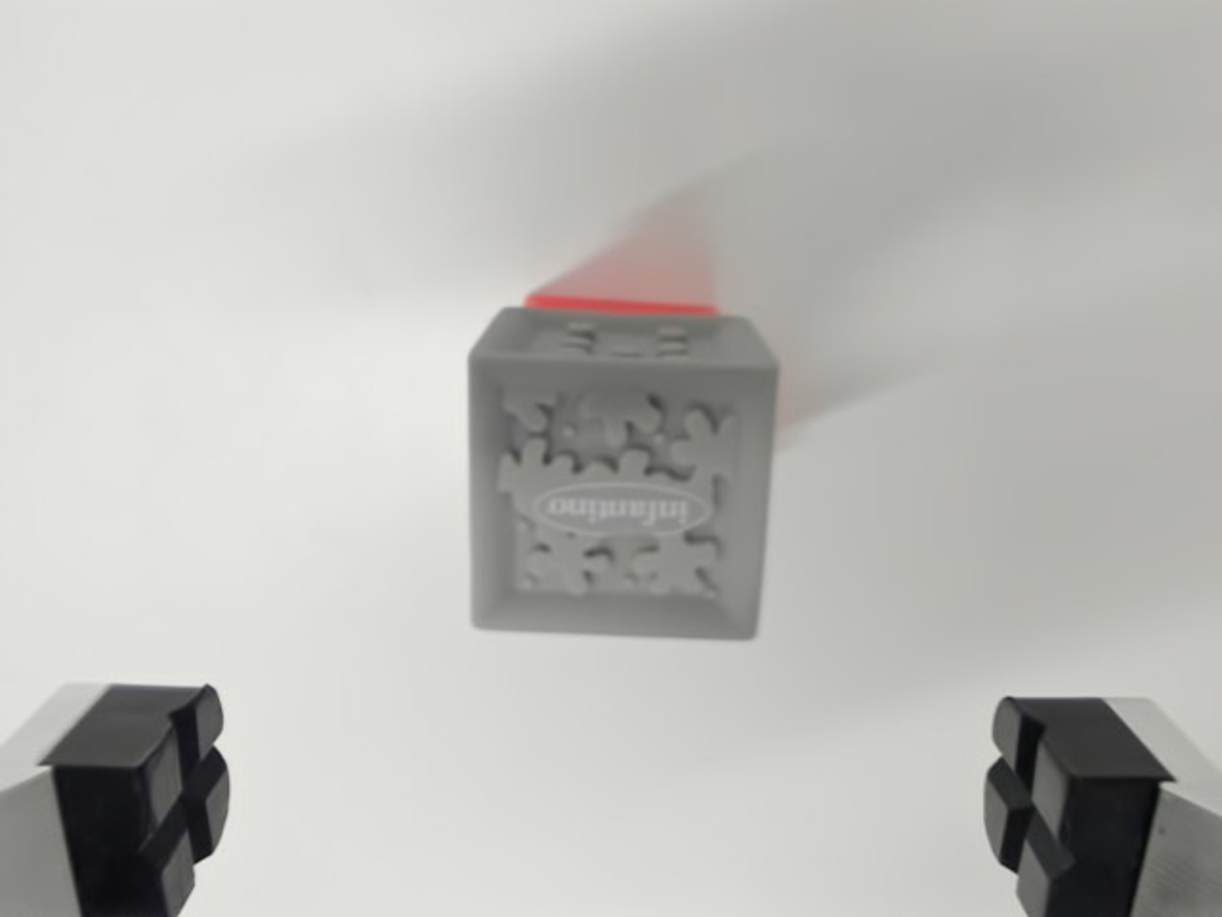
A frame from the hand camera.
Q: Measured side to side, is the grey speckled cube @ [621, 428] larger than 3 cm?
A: Yes.
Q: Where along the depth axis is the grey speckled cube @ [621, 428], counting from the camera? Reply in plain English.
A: The camera sees the grey speckled cube @ [621, 428] at a depth of 17.3 cm.
